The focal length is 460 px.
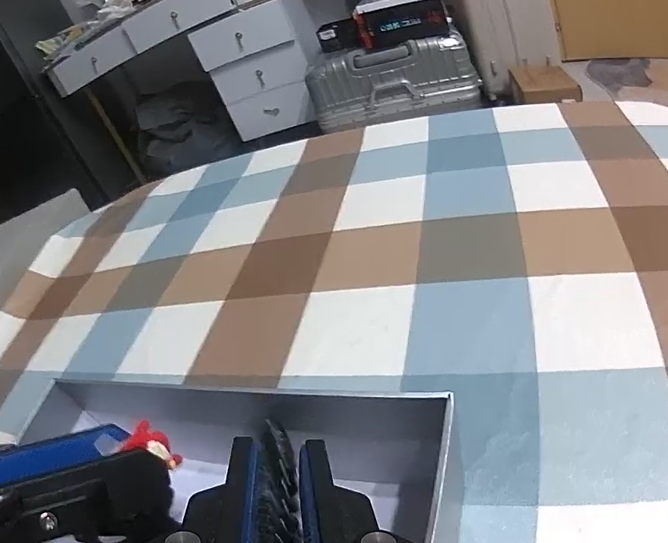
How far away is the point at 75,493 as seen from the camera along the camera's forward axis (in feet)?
0.311

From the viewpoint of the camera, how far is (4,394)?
1.007 ft

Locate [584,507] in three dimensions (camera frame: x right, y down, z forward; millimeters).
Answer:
(97, 82, 136)

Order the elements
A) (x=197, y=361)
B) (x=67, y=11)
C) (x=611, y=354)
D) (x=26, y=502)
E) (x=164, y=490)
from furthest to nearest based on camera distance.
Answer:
(x=67, y=11)
(x=197, y=361)
(x=611, y=354)
(x=164, y=490)
(x=26, y=502)

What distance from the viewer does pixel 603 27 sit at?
1549 mm

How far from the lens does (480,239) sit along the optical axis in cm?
27.2

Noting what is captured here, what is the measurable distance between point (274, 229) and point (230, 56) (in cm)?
131.3

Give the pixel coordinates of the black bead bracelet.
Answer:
(277, 489)

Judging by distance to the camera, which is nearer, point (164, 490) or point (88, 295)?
point (164, 490)

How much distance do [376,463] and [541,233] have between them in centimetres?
17.7

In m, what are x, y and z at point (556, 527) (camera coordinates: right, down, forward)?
(0.085, 0.088, 0.134)

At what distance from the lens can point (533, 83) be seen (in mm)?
1147

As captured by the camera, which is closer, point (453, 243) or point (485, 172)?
point (453, 243)

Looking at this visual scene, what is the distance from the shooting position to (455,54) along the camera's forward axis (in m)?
1.123

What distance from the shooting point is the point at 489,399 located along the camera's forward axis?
18.7cm

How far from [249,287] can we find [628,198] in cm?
26.6

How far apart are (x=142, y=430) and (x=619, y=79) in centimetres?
197.0

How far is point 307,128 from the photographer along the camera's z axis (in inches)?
63.16
